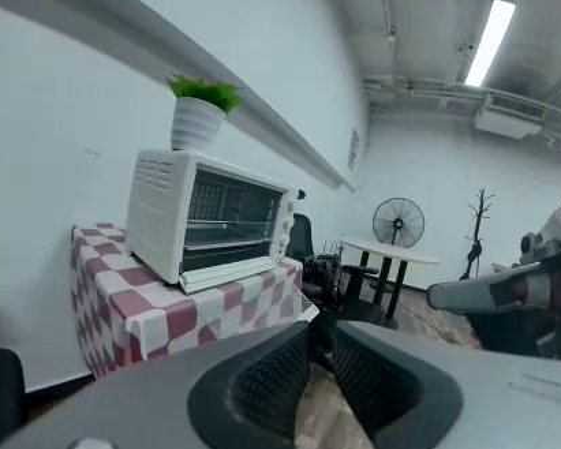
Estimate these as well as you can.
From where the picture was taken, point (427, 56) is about 177.4 cm away.
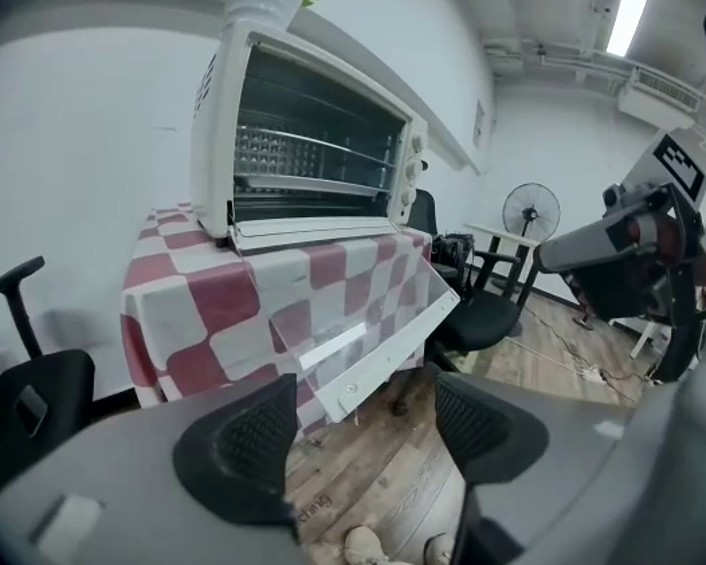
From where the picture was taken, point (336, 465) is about 55.2 cm away.
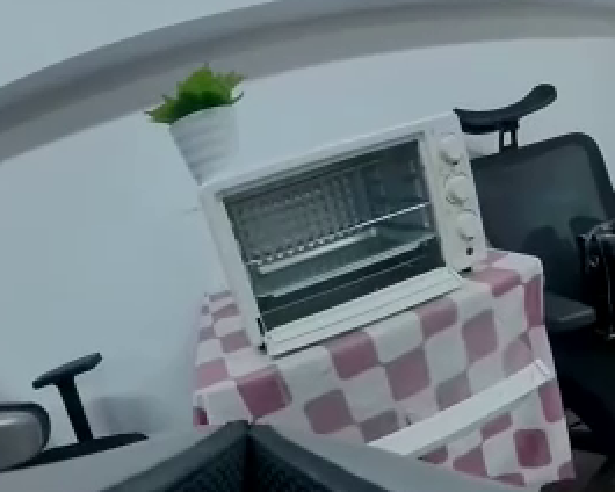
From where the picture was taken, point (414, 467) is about 7.8 cm away.
